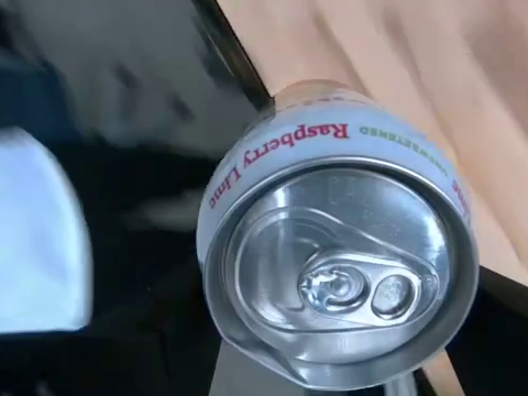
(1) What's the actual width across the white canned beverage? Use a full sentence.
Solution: The white canned beverage is roughly 0.066 metres across.
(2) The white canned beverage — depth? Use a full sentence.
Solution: From the lens, the white canned beverage is about 0.074 metres away.
